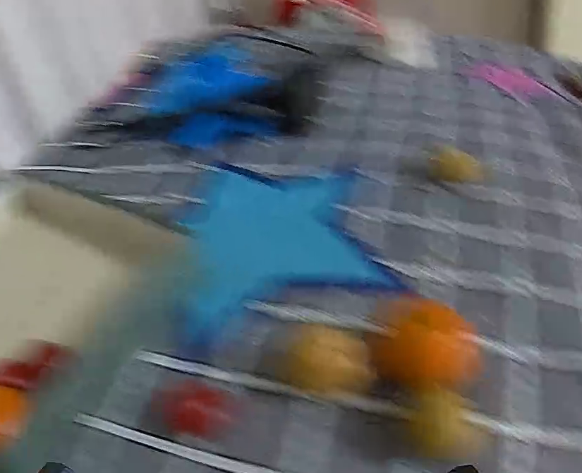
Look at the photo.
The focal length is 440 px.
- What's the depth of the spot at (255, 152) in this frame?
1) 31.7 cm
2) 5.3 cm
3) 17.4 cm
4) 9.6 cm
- 1) 31.7 cm
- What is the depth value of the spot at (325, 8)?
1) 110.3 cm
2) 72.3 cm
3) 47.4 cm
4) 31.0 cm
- 1) 110.3 cm
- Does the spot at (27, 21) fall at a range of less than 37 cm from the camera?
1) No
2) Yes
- 1) No
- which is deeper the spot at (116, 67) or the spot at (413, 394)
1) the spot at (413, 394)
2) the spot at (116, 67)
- 2) the spot at (116, 67)
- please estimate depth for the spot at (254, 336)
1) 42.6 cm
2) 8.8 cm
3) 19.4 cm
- 3) 19.4 cm
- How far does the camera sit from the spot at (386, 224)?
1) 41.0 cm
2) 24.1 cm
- 2) 24.1 cm
